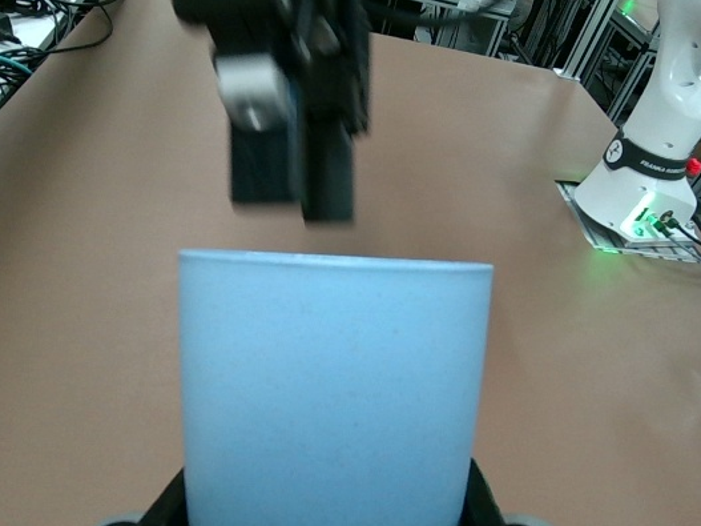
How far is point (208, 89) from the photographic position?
987 mm

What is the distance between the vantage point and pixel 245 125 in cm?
25.8

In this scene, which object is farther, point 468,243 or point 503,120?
point 503,120

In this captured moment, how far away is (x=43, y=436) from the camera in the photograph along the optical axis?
1.493ft

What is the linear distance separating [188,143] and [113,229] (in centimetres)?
23.5

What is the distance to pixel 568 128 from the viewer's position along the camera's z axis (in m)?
1.228

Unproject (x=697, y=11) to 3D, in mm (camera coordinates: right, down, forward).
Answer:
(509, -368, 748)

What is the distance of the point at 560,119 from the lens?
4.138 feet

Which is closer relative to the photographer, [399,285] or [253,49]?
[399,285]

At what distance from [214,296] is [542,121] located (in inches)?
49.29

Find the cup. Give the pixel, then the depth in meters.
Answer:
[335, 409], 0.119 meters

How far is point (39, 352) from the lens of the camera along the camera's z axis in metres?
0.515

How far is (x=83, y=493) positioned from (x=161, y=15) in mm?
1104

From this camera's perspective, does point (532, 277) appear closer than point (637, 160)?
Yes

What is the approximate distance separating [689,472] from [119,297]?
67.2 centimetres

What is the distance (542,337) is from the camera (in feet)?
2.206

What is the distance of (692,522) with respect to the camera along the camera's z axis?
508mm

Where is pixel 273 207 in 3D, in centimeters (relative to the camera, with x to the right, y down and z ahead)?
(-3.9, -2.8, 26.8)
